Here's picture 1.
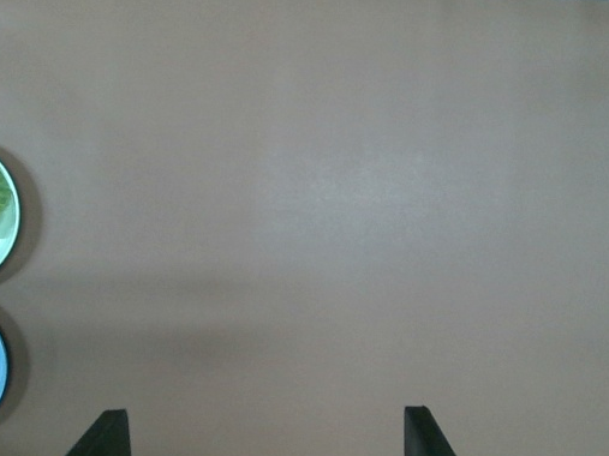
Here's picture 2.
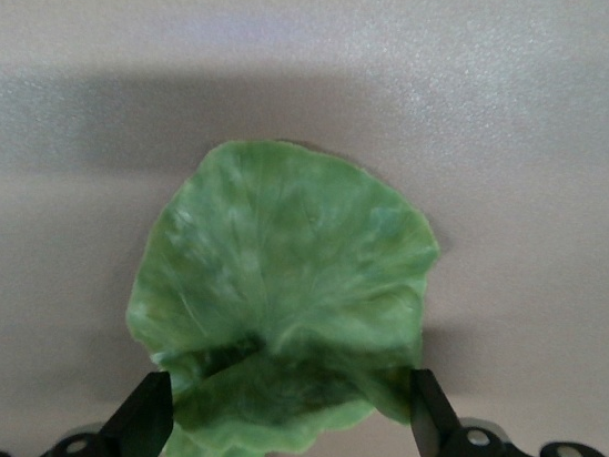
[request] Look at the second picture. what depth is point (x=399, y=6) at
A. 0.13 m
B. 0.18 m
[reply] A.
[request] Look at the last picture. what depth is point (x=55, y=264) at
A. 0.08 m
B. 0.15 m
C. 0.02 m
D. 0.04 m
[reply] B.
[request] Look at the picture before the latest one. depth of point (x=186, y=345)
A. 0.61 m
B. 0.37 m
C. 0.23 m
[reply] A.
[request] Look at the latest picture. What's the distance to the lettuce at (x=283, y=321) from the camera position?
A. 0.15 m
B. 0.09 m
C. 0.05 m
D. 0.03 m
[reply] A.
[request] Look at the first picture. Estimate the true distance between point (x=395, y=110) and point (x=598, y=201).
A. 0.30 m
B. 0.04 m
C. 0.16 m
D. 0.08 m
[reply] A.
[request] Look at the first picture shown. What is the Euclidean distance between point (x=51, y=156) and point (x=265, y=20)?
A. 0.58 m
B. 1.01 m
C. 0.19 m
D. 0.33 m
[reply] D.
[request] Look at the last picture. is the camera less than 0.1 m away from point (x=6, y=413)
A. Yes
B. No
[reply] B.
